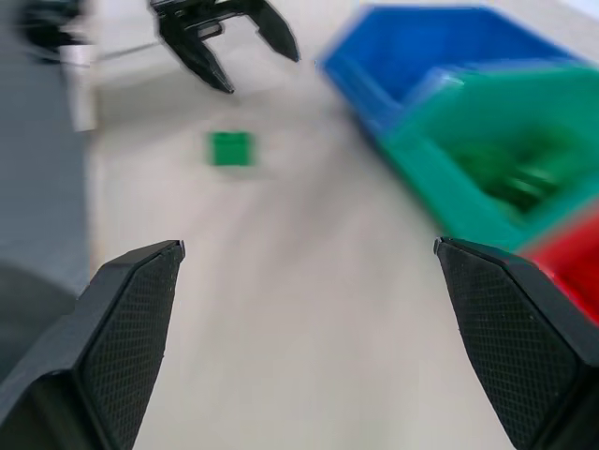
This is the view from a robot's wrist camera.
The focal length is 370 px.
Need depth of point <202, 46> from the camera.
[1] 182 mm
[2] 307 mm
Answer: 2
Depth of point <416, 142> from the viewer?
[1] 458 mm
[2] 257 mm
[3] 144 mm
[4] 817 mm
Answer: 2
How much distance separates the camera from point <515, 392>?
[1] 68 mm
[2] 38 mm
Answer: 1
Tell me the distance from the camera to point <192, 146>.
[1] 169 mm
[2] 294 mm
[3] 97 mm
Answer: 2
How distant is point <550, 296> from point <192, 146>?
[1] 2876 mm
[2] 1311 mm
[3] 597 mm
[4] 272 mm
Answer: 4
Estimate the true distance between point <416, 142> and point <138, 275>.
[1] 748 mm
[2] 412 mm
[3] 227 mm
[4] 1357 mm
Answer: 3
Need the closer of point <550, 296> and point <239, 149> to the camera.
[1] point <550, 296>
[2] point <239, 149>
Answer: 1
Are the camera and point <138, 275> more than 30 mm apart?
[1] No
[2] Yes
Answer: 2
